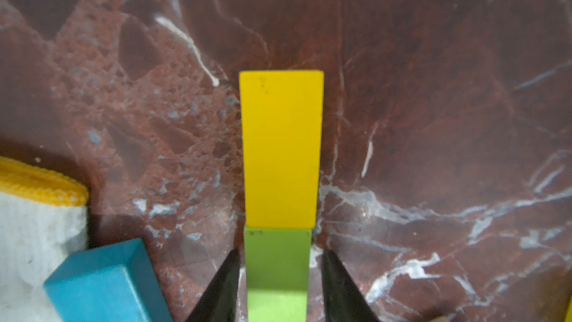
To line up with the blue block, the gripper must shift left.
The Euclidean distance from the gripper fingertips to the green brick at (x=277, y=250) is 2cm.
